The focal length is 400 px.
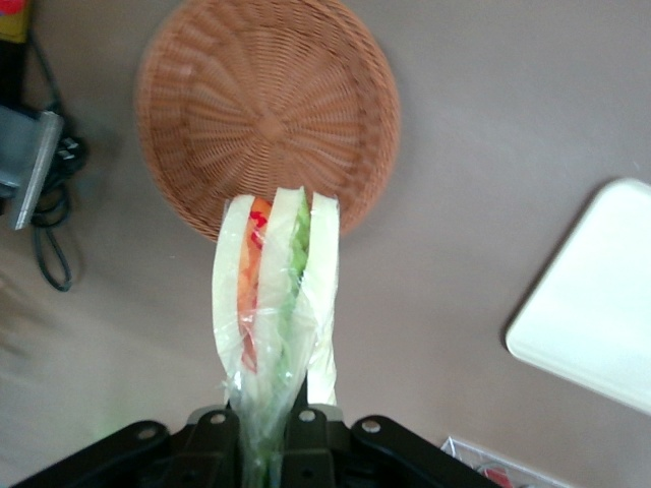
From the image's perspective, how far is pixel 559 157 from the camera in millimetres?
465

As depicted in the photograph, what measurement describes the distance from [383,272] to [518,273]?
17.5cm

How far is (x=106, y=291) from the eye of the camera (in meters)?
0.58

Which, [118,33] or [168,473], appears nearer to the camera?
[168,473]

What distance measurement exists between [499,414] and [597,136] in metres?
0.40

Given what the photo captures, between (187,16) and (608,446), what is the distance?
2.621 ft

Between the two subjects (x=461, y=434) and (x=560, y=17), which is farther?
(x=461, y=434)

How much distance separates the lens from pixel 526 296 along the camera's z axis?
0.52 metres

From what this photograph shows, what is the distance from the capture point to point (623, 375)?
1.790 ft

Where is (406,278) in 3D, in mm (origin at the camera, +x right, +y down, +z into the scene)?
(105, 39, 531)

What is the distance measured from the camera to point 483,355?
0.56 m

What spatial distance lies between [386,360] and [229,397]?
0.47 m

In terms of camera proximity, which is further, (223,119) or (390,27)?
(223,119)

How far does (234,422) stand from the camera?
11.4 centimetres

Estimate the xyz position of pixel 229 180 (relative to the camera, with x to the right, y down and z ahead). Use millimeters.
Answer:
(-125, -87, 497)

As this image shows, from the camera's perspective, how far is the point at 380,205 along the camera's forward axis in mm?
503

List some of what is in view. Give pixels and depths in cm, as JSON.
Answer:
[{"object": "sandwich", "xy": [275, 305], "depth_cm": 13.4}, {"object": "tray", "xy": [595, 301], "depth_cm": 51.3}, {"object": "basket", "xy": [268, 112], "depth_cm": 46.5}]

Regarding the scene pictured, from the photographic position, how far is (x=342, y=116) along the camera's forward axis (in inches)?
18.07
